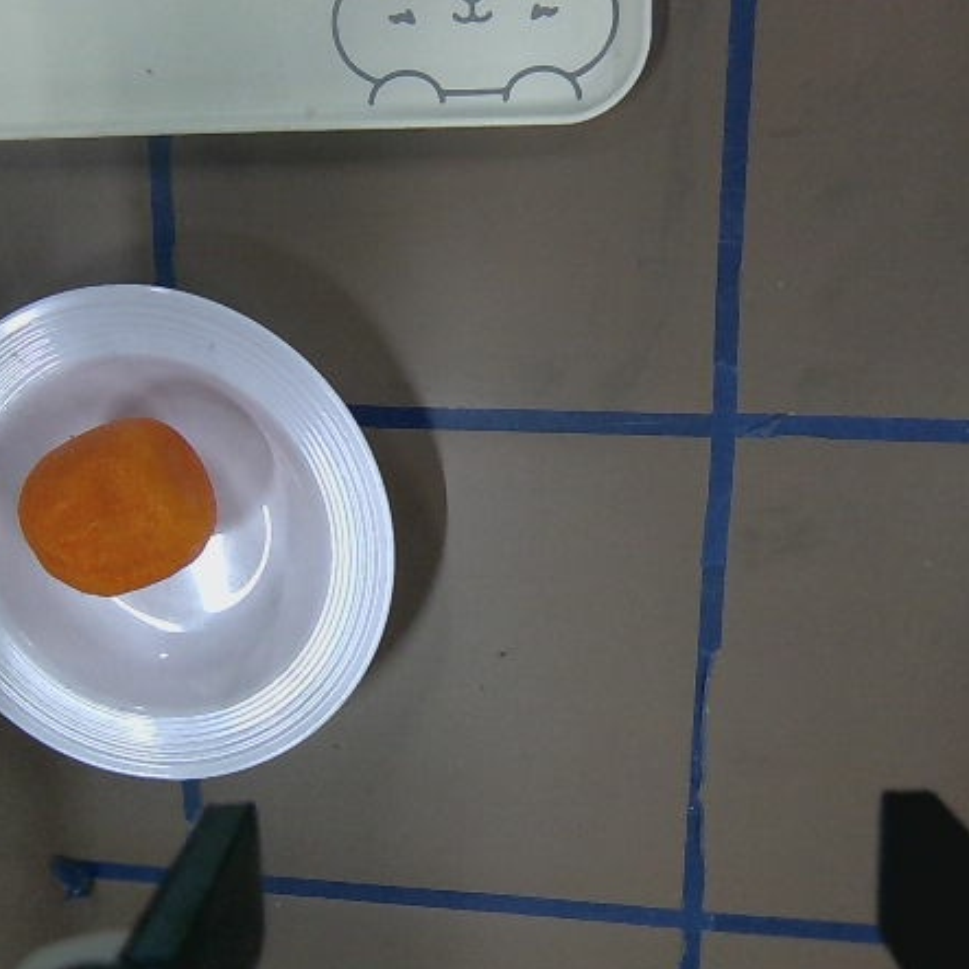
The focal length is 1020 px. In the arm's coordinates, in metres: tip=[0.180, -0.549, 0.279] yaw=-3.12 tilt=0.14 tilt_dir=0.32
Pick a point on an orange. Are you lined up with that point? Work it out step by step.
Orange: pixel (117, 508)
Going straight down, the gripper lands at: (606, 483)
Error right in the picture ≈ -0.190 m
Error up in the picture ≈ 0.002 m
Picture right, in the arm's axes = (cos(yaw), sin(yaw)) = (cos(-3.12), sin(-3.12)) = (-1.000, -0.022)
Picture up, in the arm's axes = (-sin(yaw), cos(yaw)) = (0.022, -1.000)
Move = error right × picture right + error up × picture up = -0.190 × (-1.000, -0.022) + 0.002 × (0.022, -1.000) = (0.190, 0.002) m
Target = tip + move = (0.180, -0.549) + (0.190, 0.002) = (0.370, -0.547) m
Length of the move = √(0.190² + 0.002²) = 0.190 m
Lined up (within 0.02 m)? 0.190 ≥ 0.02, so no
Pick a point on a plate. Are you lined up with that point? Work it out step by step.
Plate: pixel (204, 672)
Going straight down, the gripper lands at: (606, 483)
Error right in the picture ≈ -0.185 m
Error up in the picture ≈ -0.088 m
Picture right, in the arm's axes = (cos(yaw), sin(yaw)) = (cos(-3.12), sin(-3.12)) = (-1.000, -0.022)
Picture up, in the arm's axes = (-sin(yaw), cos(yaw)) = (0.022, -1.000)
Move = error right × picture right + error up × picture up = -0.185 × (-1.000, -0.022) + (-0.088) × (0.022, -1.000) = (0.183, 0.092) m
Target = tip + move = (0.180, -0.549) + (0.183, 0.092) = (0.363, -0.457) m
Length of the move = √(0.183² + 0.092²) = 0.205 m
Lined up (within 0.02 m)? 0.205 ≥ 0.02, so no
